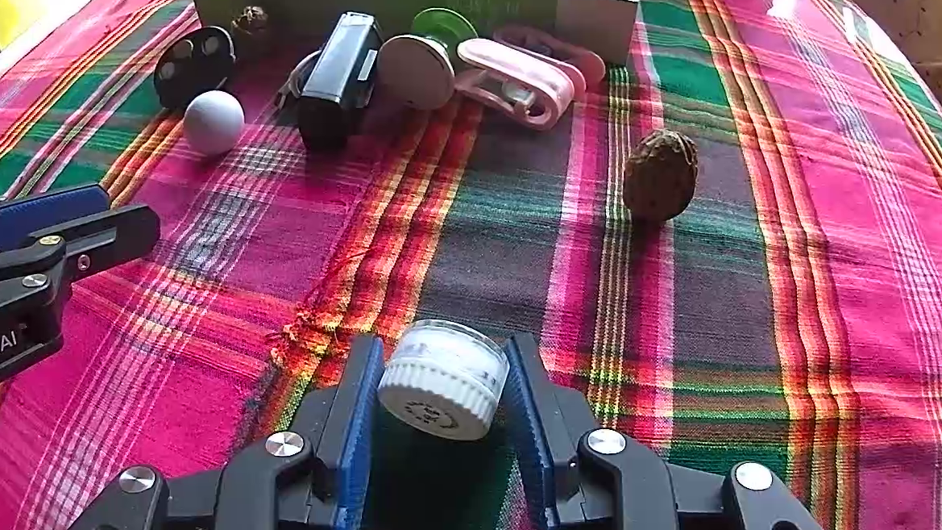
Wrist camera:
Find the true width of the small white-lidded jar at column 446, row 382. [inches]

1.0

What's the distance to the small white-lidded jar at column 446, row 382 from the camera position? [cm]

9.7

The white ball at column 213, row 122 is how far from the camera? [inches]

7.0

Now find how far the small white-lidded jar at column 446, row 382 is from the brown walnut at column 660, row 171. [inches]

3.7

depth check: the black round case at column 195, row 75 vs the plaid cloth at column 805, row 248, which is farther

black round case

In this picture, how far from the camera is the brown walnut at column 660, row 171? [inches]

5.6

